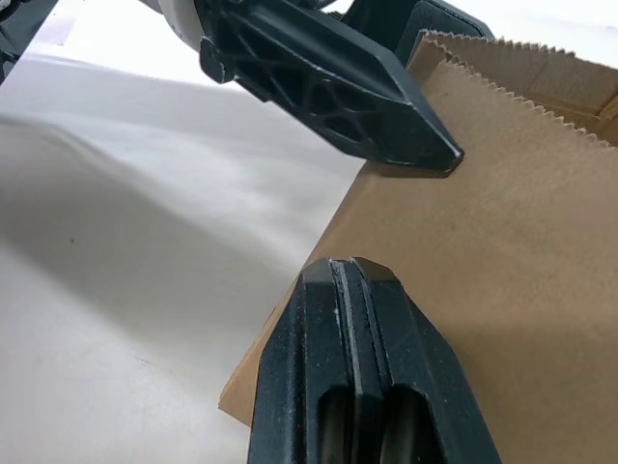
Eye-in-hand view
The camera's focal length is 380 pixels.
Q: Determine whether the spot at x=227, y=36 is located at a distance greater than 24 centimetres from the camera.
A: no
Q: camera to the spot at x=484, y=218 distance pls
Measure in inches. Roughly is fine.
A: 4 inches
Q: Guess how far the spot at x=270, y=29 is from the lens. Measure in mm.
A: 100 millimetres
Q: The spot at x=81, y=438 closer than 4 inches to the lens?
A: no
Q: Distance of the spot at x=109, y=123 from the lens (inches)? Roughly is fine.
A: 10 inches
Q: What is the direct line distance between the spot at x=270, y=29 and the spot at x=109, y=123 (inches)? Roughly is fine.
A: 8 inches
